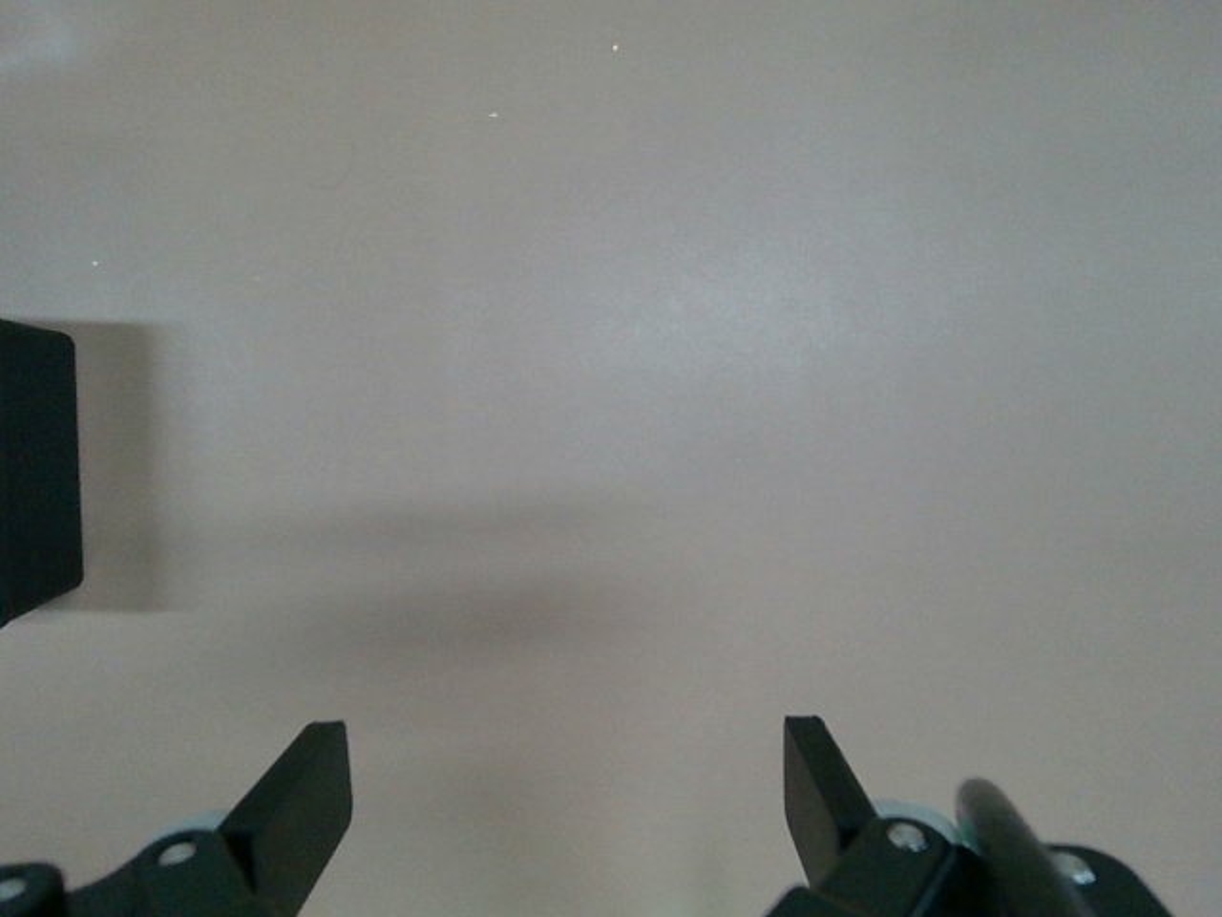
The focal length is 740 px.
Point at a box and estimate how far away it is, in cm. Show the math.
Location: (37, 469)
Endpoints: (42, 329), (42, 604)
Span in the image = 604 - 329 = 275 px
Physical span ≈ 21.5 cm
Distance = focal length × physical span / span in the image = 740 × 21.5 / 275 = 57.9 cm
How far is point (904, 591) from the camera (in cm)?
64.5
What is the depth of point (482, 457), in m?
0.635
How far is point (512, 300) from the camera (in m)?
0.622
